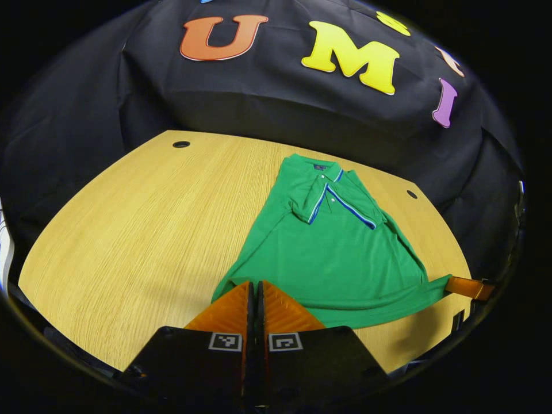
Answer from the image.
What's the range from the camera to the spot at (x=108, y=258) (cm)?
17.1 cm.
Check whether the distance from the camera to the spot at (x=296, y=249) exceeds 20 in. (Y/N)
N.
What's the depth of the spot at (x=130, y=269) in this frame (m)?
0.175 m.
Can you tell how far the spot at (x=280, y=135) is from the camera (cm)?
57.7 cm.
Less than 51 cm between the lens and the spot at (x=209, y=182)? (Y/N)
Y.
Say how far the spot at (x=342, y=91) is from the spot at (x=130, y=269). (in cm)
70.8 cm.
